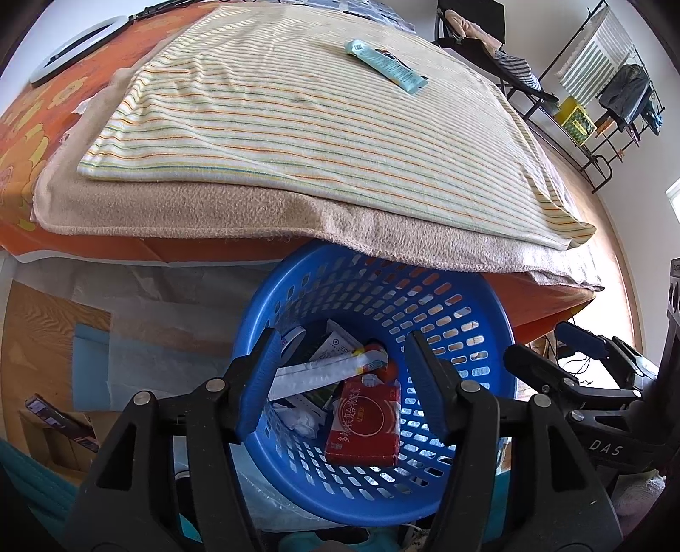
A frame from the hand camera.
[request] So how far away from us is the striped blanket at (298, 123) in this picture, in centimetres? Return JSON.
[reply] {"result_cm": 15.8}
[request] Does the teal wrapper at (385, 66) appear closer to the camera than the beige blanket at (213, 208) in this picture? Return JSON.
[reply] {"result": false}
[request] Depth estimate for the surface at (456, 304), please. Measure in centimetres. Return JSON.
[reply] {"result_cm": 26.4}
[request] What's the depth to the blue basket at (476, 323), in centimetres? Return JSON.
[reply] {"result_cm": 24.7}
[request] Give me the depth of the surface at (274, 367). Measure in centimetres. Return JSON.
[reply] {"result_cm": 10.1}
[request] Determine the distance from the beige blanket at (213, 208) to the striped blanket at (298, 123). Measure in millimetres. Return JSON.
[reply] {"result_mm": 86}
